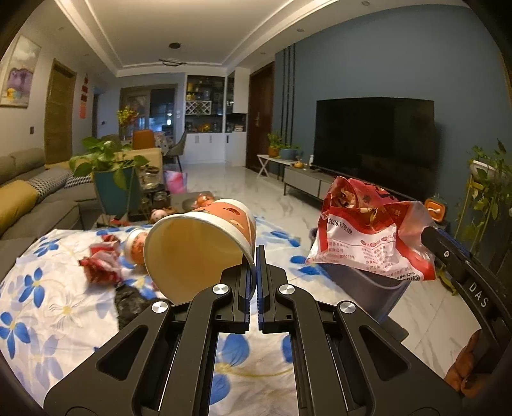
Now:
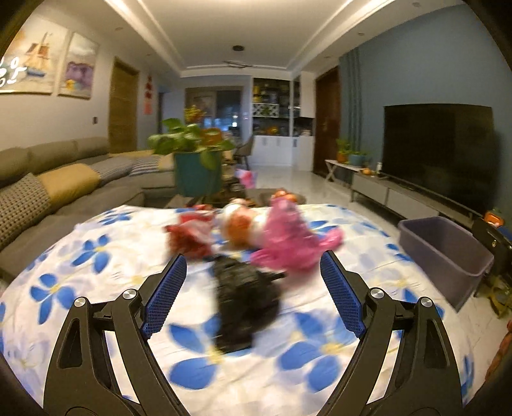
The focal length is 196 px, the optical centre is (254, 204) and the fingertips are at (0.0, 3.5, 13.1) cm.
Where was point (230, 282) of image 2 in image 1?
[123, 313]
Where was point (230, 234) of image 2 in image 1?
[135, 260]
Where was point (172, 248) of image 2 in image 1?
[88, 278]
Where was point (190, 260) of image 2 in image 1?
[104, 287]
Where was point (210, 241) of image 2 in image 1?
[118, 269]
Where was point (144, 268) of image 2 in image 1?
[71, 299]
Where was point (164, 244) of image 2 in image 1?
[83, 273]
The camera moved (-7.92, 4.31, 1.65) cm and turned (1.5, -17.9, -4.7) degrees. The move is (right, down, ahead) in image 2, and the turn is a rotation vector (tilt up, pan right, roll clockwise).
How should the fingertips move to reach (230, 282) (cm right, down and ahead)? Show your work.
Same point in image 1: (123, 313)
Lens distortion: too large to triangulate
Depth ≈ 18.1 cm
Right of the camera ≈ -2.3 cm
Down from the camera ≈ 7.7 cm
From the fingertips = (right, down, depth) − fingertips = (-2.3, 7.7, 18.1) − (0.0, 3.5, 13.1) = (-2.3, 4.2, 5.0) cm
Between the fingers? no
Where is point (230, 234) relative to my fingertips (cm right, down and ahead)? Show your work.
Same point in image 1: (135, 260)
Lens distortion: too large to triangulate
Depth ≈ 32.1 cm
Right of the camera = (x − centre x) × depth ÷ focal length = (230 − 254) × 32.1 ÷ 196 = -3.9 cm
Down from the camera = (y − centre y) × depth ÷ focal length = (234 − 204) × 32.1 ÷ 196 = 4.9 cm
From the fingertips = (right, down, depth) − fingertips = (-3.9, 4.9, 32.1) − (0.0, 3.5, 13.1) = (-3.9, 1.4, 19.0) cm
Between the fingers? no
